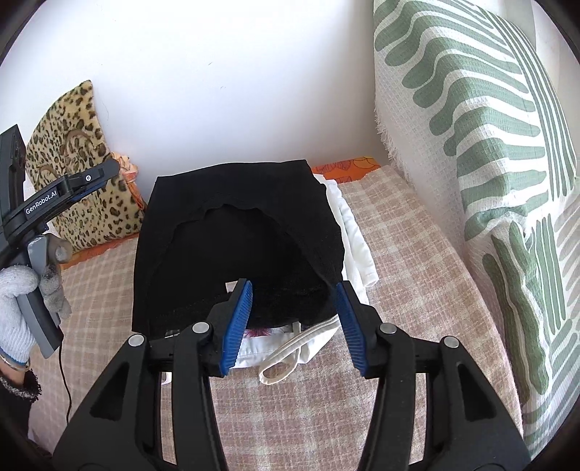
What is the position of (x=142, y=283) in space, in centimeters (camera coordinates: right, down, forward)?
(-16.0, 5.9, 19.9)

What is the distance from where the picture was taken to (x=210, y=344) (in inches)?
2.66

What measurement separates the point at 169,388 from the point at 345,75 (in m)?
0.567

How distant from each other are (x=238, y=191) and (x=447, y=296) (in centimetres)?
26.4

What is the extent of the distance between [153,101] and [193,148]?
134 mm

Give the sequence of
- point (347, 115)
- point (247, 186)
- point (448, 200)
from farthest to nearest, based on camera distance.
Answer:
1. point (347, 115)
2. point (448, 200)
3. point (247, 186)

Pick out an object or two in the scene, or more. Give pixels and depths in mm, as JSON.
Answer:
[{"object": "white loop strap", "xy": [290, 359], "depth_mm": 183}, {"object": "white wall", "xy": [218, 91], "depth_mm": 341}]

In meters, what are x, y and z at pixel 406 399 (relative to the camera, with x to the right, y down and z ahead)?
(0.030, 0.045, 0.041)

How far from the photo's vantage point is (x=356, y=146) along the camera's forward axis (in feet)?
1.528

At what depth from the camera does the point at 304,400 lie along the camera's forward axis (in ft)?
0.550

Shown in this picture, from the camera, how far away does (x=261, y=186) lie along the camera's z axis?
23.5 cm

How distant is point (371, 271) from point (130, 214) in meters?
0.432

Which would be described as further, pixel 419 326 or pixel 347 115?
pixel 347 115

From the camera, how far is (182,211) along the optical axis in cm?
23.7

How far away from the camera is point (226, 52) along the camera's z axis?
292 mm

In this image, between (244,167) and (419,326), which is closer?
(419,326)

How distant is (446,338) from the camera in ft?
0.202

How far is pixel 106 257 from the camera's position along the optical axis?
0.356 metres
